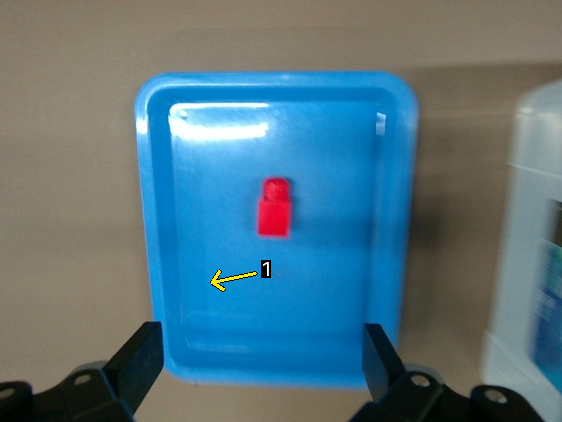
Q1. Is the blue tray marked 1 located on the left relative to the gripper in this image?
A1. Yes.

